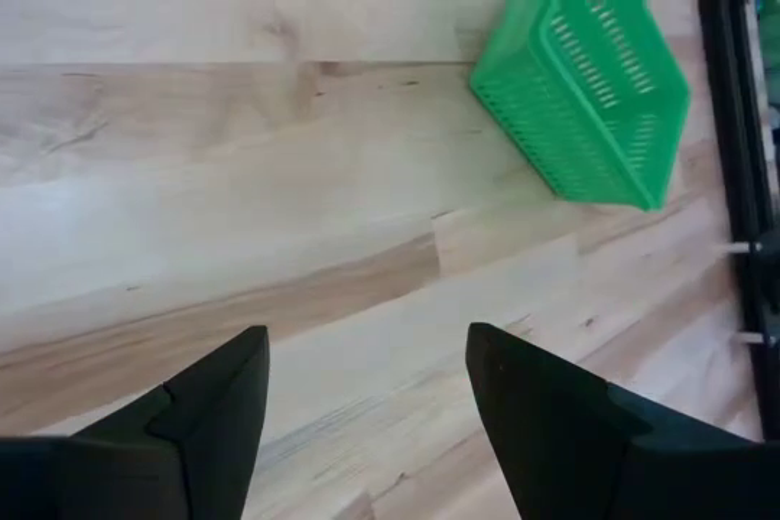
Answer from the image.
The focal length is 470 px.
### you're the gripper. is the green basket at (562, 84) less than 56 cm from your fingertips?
Yes.

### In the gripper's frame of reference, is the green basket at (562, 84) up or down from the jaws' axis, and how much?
Up by 6.2 cm.

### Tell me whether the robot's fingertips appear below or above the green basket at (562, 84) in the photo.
Below.

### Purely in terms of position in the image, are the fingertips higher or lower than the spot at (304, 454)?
Higher.

